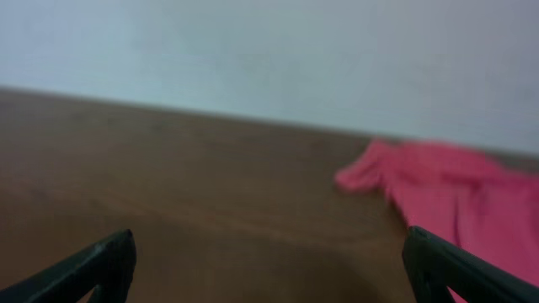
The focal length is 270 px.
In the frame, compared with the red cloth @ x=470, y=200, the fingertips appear lower.
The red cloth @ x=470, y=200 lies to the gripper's right.
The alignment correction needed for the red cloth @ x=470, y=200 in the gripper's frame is 25.0 centimetres right and 12.4 centimetres down.
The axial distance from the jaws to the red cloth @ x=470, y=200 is 20.9 centimetres.
